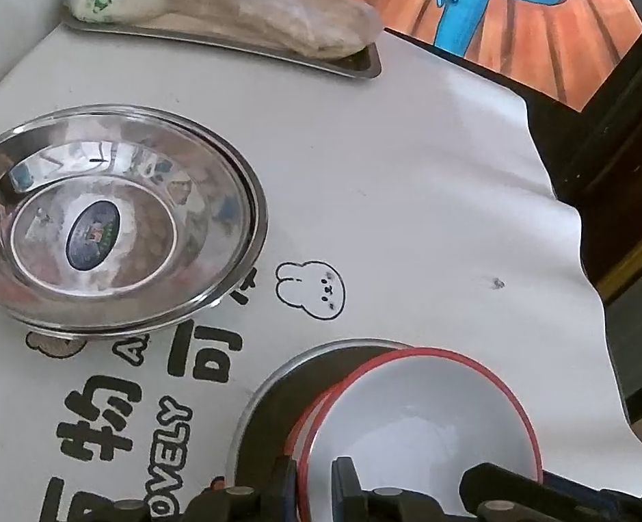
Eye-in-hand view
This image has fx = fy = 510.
Prompt: The red-rimmed bowls near (420,417) — depth? In centimeters, please. A rough figure will do. Leave out the unit.
Response: 17

Prompt: I want to know how far the grey plate near (266,410) is from the camera. In centimeters, please. A rough figure will do. Leave out the unit.
Response: 17

Prompt: Please report the distance between the lens and the white printed tablecloth near (413,164). In centimeters, please. A rough figure will do. Leave out the unit.
Response: 40

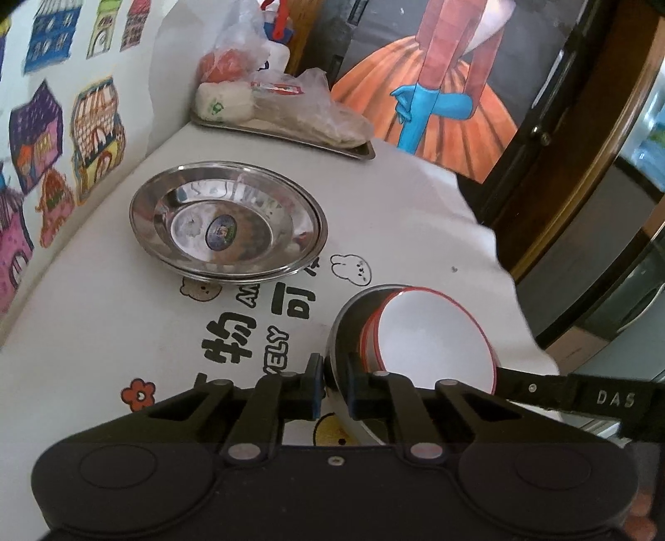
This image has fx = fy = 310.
Prompt: The steel tray near (362,152) — depth? In centimeters, please. A rough figure will do. Leave out the unit.
Response: 47

Prompt: I want to know how far the steel bowl near (353,308) is from the camera. In centimeters, please. A rough figure will do. Leave out the unit.
Response: 17

Prompt: Please report the distance between the lens and point (293,268). In centimeters, please. A rough figure will do. Leave out the unit.
Response: 22

